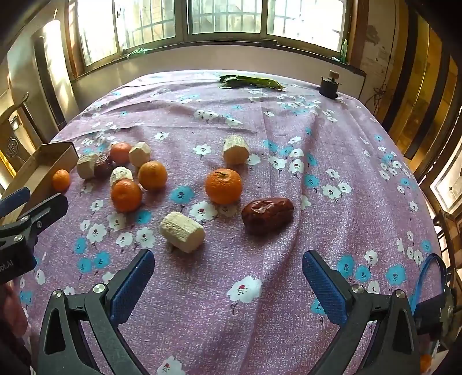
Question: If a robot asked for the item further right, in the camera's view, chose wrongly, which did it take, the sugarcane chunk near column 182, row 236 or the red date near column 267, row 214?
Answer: the sugarcane chunk

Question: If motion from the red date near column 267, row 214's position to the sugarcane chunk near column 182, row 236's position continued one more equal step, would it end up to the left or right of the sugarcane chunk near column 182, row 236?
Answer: left

